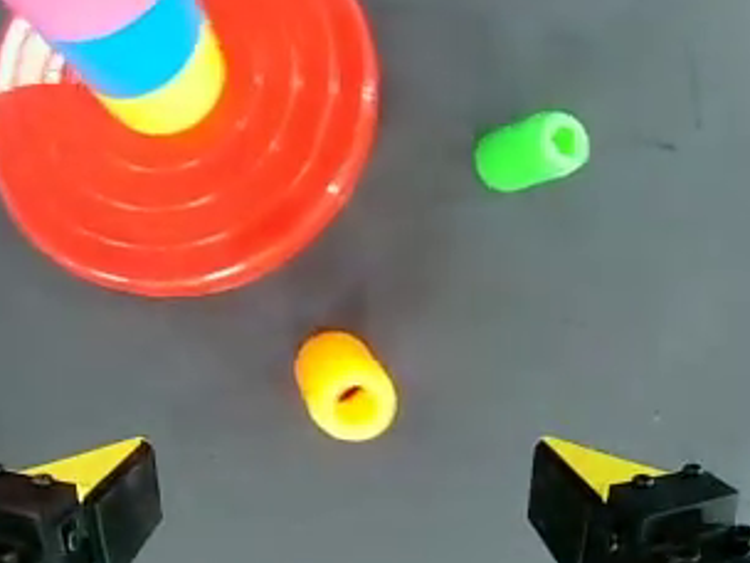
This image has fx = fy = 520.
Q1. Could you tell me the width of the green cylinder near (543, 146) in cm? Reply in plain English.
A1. About 2.6 centimeters.

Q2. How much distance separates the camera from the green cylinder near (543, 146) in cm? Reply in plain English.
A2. 17.8 centimeters.

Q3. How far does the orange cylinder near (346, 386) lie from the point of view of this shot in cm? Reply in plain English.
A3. Close to 16.9 centimeters.

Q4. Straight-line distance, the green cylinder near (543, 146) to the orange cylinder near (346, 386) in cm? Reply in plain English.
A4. Looks like 10.9 centimeters.

